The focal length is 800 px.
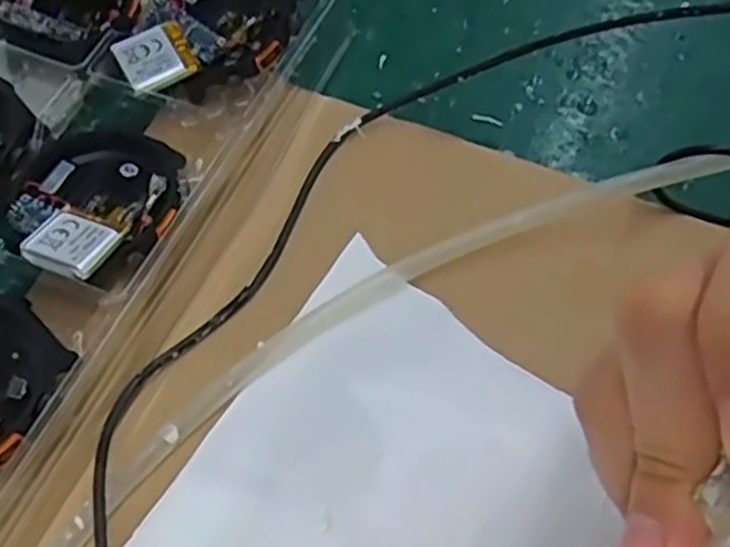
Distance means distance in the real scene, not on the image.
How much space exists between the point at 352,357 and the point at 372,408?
0.02 metres

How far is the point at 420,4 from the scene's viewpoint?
322mm

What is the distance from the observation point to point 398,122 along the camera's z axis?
0.28m

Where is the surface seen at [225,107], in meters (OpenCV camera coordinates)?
(-0.047, -0.056, 0.272)

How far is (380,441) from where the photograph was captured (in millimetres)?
212

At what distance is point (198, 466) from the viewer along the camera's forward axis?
7.98 inches

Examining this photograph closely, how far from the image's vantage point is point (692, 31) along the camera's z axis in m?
0.32

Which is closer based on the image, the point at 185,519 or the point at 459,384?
the point at 185,519

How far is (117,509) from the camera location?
7.61 inches

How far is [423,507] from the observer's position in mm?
203

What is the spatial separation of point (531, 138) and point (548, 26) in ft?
0.20

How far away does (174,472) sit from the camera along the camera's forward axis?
202mm

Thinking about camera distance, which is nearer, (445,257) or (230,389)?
(230,389)

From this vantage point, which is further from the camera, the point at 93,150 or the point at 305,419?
the point at 93,150

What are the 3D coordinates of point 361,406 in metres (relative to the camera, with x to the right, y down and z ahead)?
(-0.001, 0.036, 0.217)

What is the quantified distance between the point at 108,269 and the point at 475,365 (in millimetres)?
108

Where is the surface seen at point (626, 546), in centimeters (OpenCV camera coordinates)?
(4.4, 4.6, 13.6)

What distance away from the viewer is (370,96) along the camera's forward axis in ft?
0.96

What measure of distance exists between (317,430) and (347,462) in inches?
0.46

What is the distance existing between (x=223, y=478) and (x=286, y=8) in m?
0.16

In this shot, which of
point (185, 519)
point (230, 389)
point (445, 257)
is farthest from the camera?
point (445, 257)

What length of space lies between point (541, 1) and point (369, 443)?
0.676 feet

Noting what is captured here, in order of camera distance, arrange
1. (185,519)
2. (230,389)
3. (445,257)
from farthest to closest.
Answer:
(445,257) → (230,389) → (185,519)
